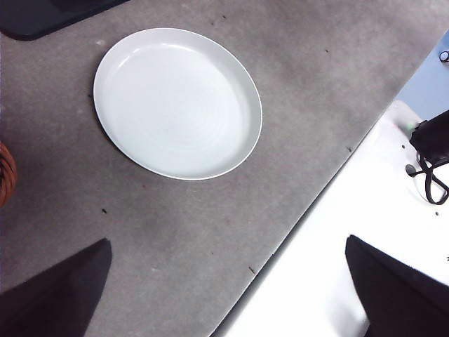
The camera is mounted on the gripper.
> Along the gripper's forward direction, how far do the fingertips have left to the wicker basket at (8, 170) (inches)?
Still 4.4 in.
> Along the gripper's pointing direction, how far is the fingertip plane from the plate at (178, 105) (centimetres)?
26.0 cm forward.
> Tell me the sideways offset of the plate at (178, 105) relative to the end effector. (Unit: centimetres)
About 6.0 cm left.
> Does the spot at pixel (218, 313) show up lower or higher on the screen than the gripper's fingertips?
The spot at pixel (218, 313) is lower in the frame.
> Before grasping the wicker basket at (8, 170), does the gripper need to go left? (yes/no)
Yes
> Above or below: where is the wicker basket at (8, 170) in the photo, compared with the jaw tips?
In the photo, the wicker basket at (8, 170) is above the jaw tips.
